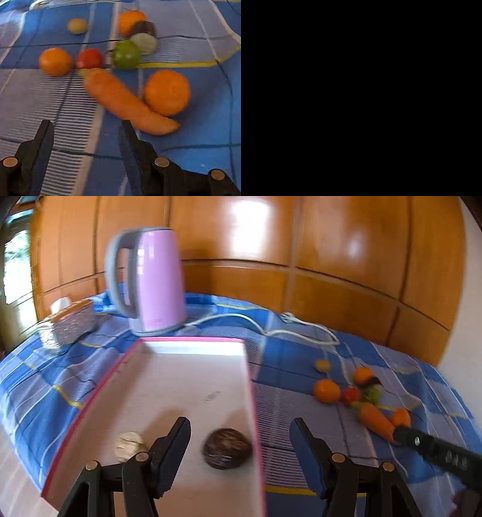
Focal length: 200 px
What's the z-distance of the carrot at (126, 102) from the camera? Use cm. Round it.

17

What's the z-distance of the spot at (29, 35) from the camera? Use cm. Round it.

29

What's the z-distance of the spot at (129, 152) from the camera? Use cm. Round it.

10

What's the z-distance of the spot at (109, 21) from the camera? Use cm. Round it.

28

What's the z-distance of the spot at (232, 115) from the camera? Use cm. Round it.

16

